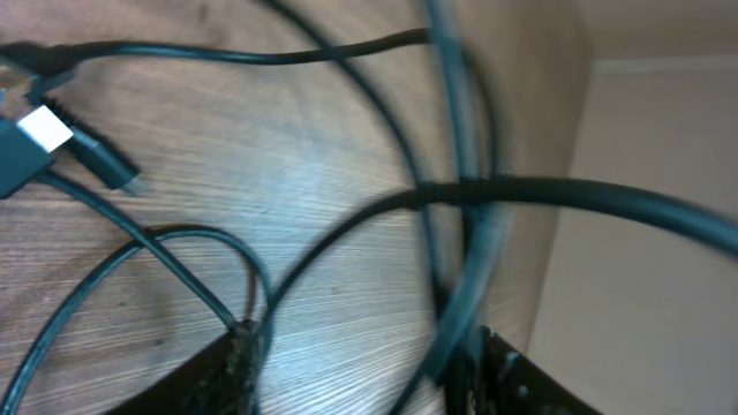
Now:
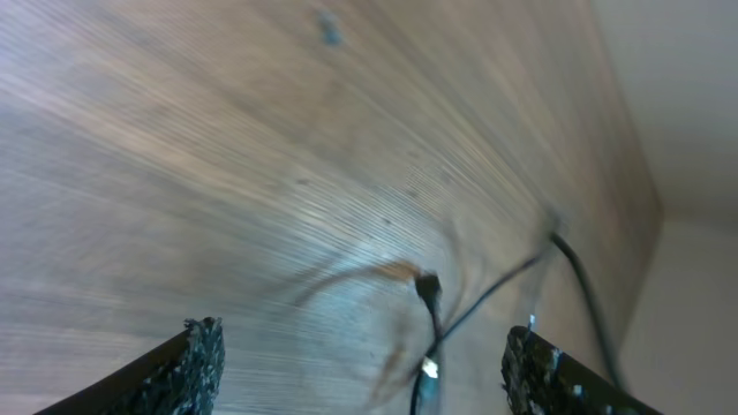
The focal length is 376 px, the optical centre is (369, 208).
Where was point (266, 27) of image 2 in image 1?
out of view
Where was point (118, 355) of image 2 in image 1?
out of view
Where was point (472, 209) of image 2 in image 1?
[289, 69]
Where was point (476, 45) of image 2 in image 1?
out of view
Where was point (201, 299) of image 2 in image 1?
out of view
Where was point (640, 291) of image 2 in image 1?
[574, 144]
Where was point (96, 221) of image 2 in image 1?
out of view
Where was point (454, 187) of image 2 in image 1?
[232, 31]
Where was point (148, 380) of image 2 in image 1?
on the gripper
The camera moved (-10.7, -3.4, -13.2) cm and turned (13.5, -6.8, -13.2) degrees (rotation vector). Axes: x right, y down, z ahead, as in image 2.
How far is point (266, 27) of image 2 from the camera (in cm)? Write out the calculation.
Match in image 1: out of view, so can't triangulate
Estimated depth ≈ 20.8 cm
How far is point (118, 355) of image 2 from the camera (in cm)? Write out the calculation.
Match in image 1: out of view, so can't triangulate
Estimated depth ≈ 19.1 cm
